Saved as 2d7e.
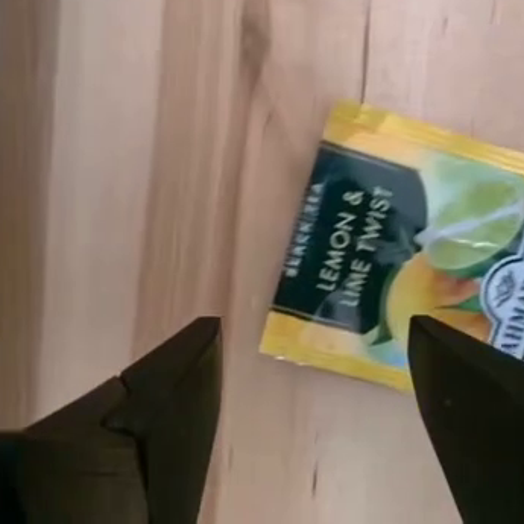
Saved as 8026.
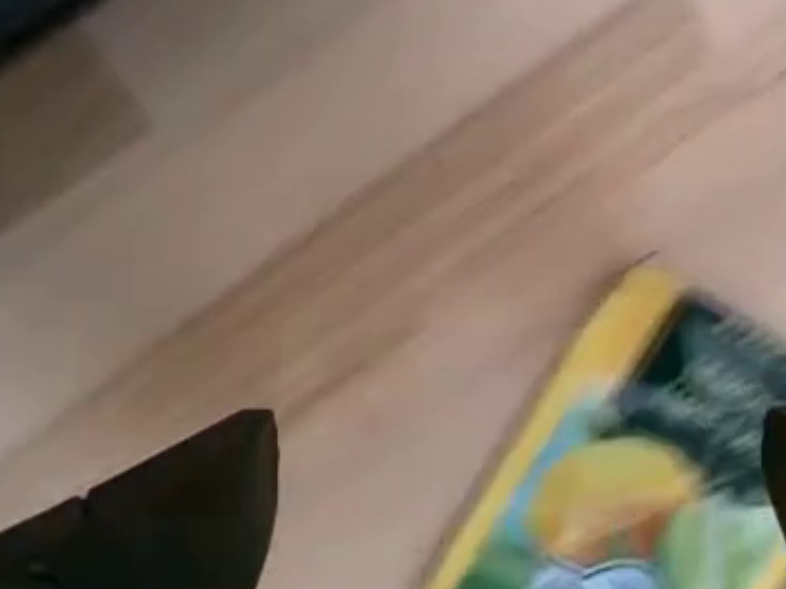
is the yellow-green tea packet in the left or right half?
right
